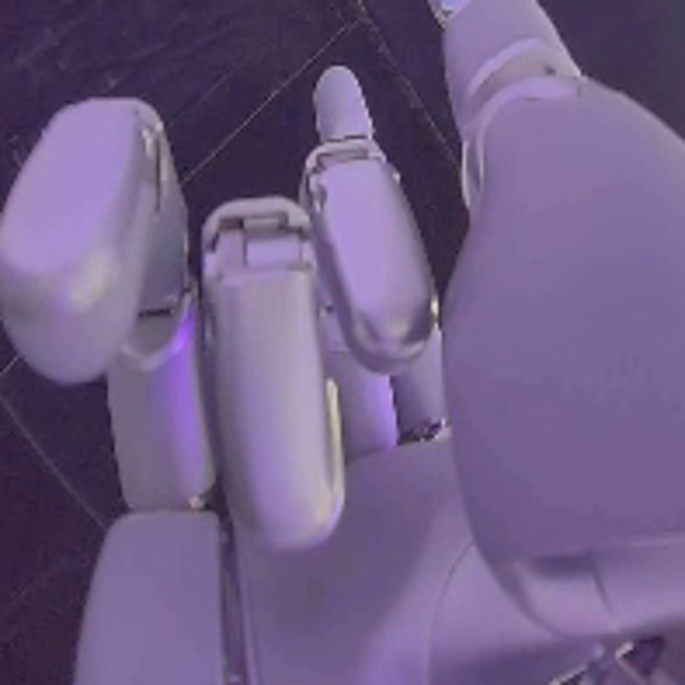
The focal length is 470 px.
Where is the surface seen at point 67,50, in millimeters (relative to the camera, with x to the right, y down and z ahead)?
(-478, -334, 664)

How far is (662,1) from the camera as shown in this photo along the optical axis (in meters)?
0.707

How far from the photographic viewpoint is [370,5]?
89.4 cm

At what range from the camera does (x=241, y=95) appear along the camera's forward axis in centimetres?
79.0

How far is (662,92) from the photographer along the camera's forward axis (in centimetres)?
79.8

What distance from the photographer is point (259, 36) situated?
0.809 m

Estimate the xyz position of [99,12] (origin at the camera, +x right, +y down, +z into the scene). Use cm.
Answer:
(-44.9, -40.4, 68.7)

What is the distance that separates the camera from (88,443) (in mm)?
698

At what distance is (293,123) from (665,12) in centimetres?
81.7

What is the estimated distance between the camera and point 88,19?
2.226ft

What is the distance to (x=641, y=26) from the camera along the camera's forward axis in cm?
74.7

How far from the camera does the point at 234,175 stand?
77.9cm

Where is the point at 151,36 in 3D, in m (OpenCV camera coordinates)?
(-0.355, -0.389, 0.723)
